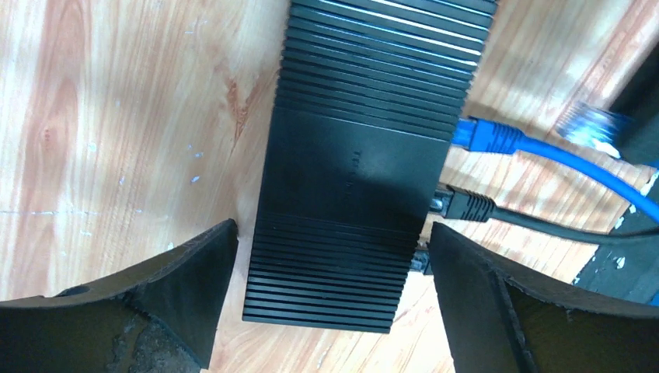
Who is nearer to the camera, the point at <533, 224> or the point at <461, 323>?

Should be the point at <461, 323>.

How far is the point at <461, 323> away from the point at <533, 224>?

About 8.1cm.

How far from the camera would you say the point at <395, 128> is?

Maybe 11.8cm.

